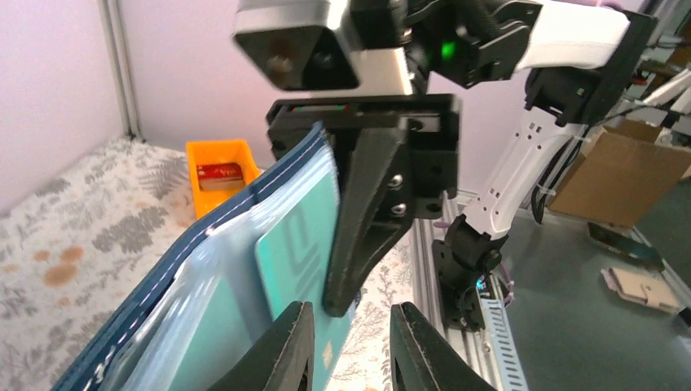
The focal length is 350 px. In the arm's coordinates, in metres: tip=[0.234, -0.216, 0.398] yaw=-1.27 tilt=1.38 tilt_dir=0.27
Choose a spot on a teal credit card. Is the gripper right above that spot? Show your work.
Teal credit card: pixel (293, 269)
Going straight down, the gripper lands: below the picture
Offset right in the picture ≈ -0.018 m
Offset up in the picture ≈ 0.021 m
Picture right, in the arm's axes = (cos(yaw), sin(yaw)) = (cos(-1.27), sin(-1.27)) = (0.296, -0.955)
Picture up, in the arm's axes = (-sin(yaw), cos(yaw)) = (0.955, 0.296)
Move = offset right × picture right + offset up × picture up = -0.018 × (0.296, -0.955) + 0.021 × (0.955, 0.296) = (0.015, 0.023) m
Goal = tip + move = (0.234, -0.216) + (0.015, 0.023) = (0.249, -0.193) m
Length of the move = √(0.015² + 0.023²) = 0.027 m
Lined up (within 0.02 m)? 0.027 ≥ 0.02, so no
